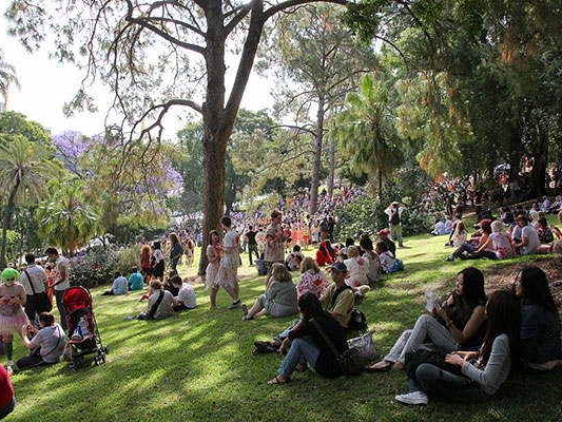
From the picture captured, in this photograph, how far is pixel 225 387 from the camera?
5.12 m

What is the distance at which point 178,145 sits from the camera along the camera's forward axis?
16950 millimetres

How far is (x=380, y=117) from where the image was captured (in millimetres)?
21327

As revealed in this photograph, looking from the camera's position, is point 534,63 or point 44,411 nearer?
point 44,411

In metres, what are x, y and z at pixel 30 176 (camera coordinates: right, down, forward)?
(-15.27, -2.08, 27.32)

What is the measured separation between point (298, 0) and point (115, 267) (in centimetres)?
1365

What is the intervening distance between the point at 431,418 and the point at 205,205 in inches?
414

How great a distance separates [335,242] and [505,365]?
18.5 meters

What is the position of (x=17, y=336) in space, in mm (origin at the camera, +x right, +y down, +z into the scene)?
(-6059, 2871, 10313)

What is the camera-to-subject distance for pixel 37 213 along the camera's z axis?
22.9 metres

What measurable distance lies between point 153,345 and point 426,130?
1095cm

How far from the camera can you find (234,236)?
8.48m

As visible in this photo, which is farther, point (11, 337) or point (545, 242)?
point (545, 242)

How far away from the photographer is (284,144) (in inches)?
1060

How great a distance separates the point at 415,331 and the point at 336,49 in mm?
23599

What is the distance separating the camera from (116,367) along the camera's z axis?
649 cm

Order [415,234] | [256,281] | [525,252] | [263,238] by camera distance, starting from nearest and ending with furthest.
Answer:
[525,252], [256,281], [263,238], [415,234]

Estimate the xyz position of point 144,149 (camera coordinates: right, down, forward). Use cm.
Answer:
(-447, -203, 1484)

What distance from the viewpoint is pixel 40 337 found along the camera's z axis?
6.94 m

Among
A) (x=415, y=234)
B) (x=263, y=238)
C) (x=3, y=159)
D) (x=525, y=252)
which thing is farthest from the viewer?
(x=3, y=159)

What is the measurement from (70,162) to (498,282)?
39.4m

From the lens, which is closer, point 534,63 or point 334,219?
point 534,63

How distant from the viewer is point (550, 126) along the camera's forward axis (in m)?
20.6
